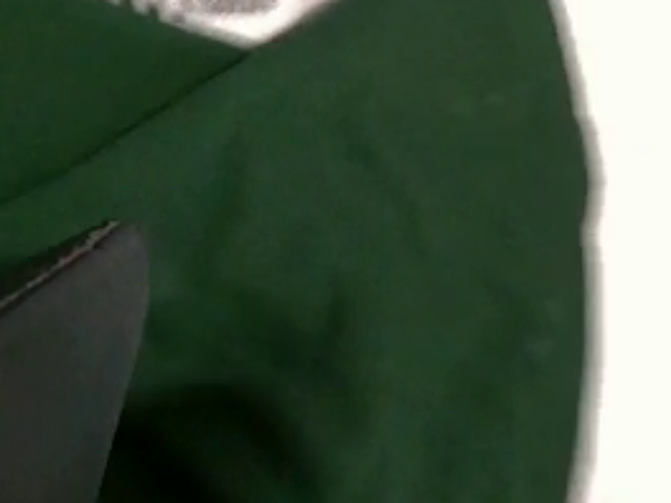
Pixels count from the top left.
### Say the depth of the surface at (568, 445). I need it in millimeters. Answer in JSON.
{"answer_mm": 278}

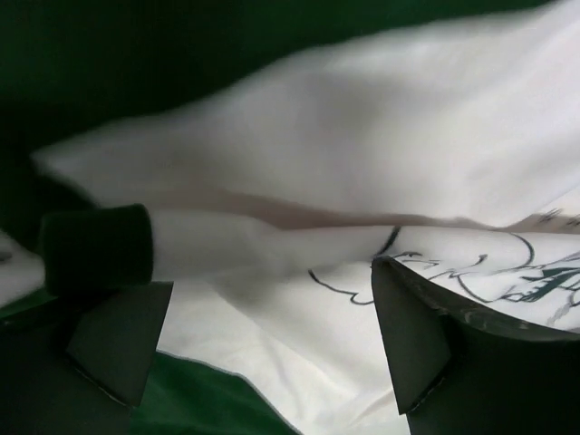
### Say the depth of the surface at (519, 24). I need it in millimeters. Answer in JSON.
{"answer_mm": 104}

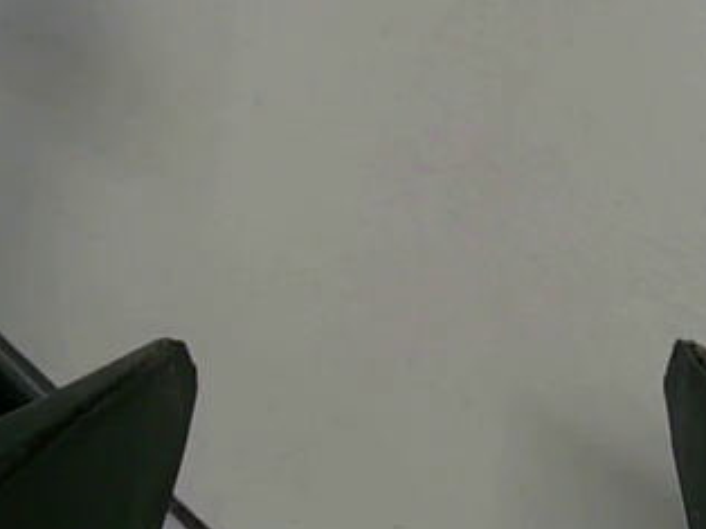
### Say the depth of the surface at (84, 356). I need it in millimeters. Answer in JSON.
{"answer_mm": 516}

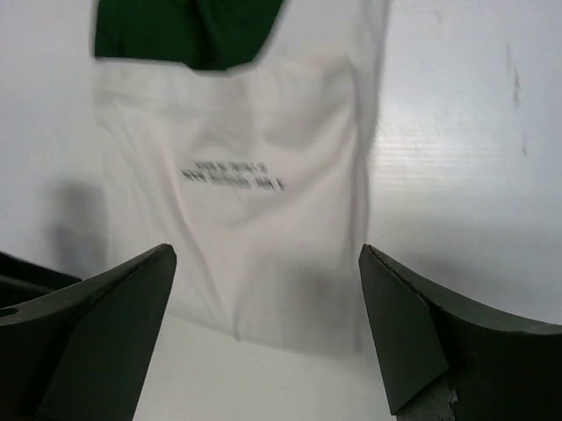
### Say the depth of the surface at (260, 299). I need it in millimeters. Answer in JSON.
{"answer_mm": 285}

